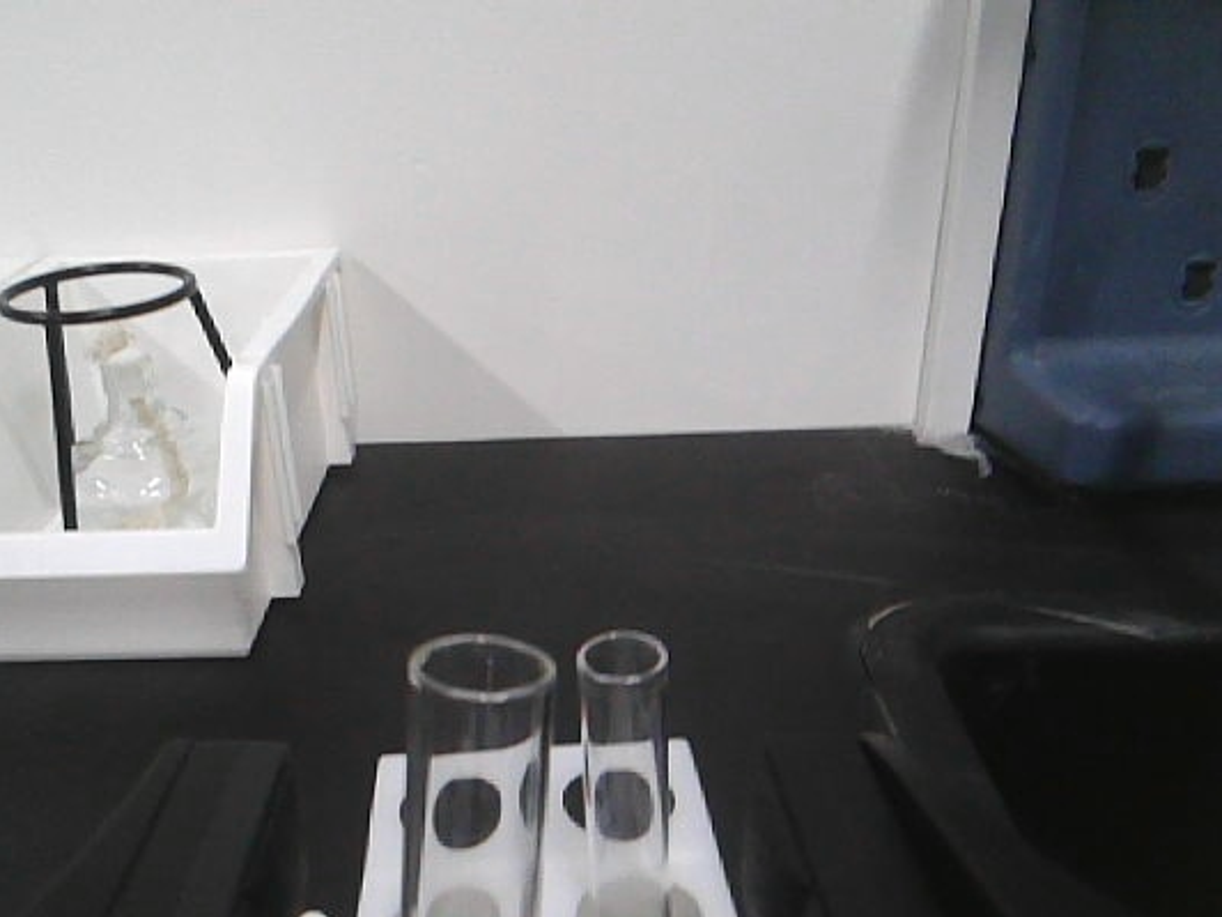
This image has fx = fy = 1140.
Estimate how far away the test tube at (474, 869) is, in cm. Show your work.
True size ≈ 1.6 cm
Opposite edges: (405, 867), (539, 871)
Apparent size = √((539 - 405)² + (871 - 867)²) = 134 px
Distance from the camera = focal length · true size / apparent size = 1140 · 1.6 / 134 = 13.6 cm
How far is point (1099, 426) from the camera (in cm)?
51.2
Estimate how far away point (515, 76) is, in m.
0.559
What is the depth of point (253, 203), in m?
0.590
